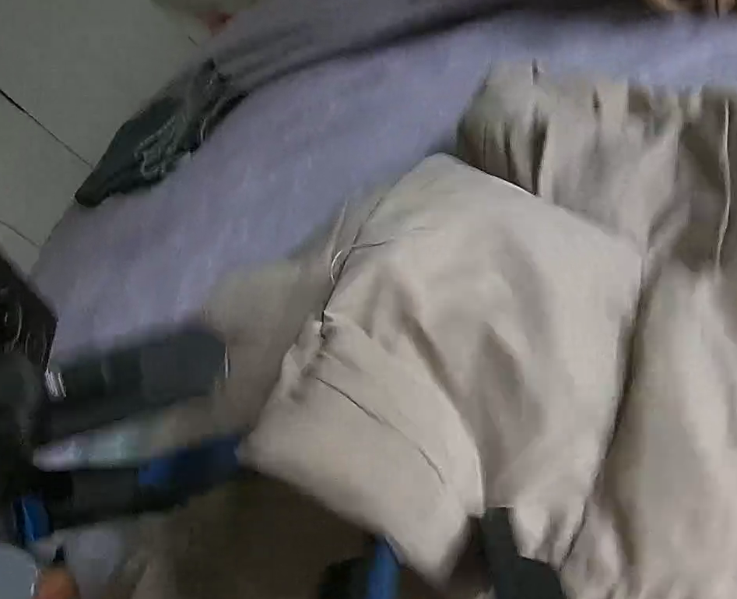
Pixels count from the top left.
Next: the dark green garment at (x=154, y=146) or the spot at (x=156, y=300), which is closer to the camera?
spot at (x=156, y=300)
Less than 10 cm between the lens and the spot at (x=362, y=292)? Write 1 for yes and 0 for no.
0
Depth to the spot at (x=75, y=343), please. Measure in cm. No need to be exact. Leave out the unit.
46
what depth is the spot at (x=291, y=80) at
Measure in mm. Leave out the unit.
586
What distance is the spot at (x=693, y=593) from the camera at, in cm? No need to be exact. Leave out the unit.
9
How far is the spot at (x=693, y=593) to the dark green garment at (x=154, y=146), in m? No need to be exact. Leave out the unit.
0.72
